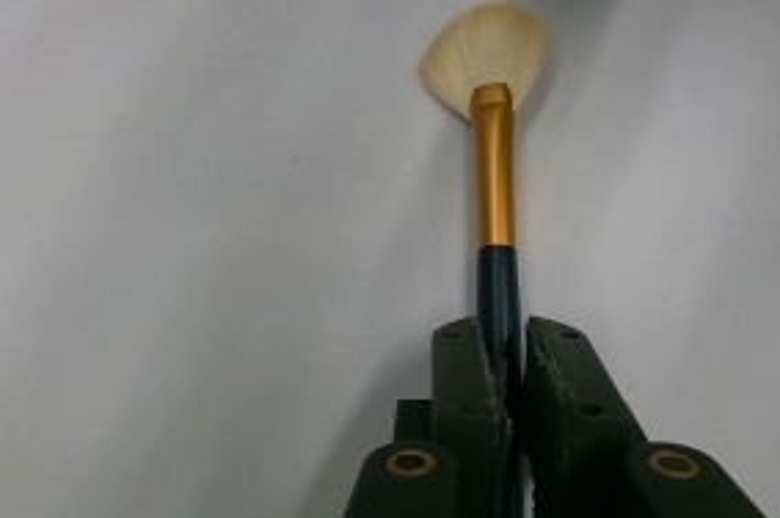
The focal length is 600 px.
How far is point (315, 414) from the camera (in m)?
0.112
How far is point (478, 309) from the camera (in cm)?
10.6
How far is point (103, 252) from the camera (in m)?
0.118
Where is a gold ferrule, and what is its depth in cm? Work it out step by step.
Position in the image: (489, 114)
Edges: (493, 84), (493, 243)
Span in the image = 243 - 84 = 159 px
Real span: about 2.8 cm
Distance = focal length * real span / span in the image = 600 * 2.8 / 159 = 10.6 cm
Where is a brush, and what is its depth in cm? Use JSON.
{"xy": [483, 61], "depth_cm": 11.0}
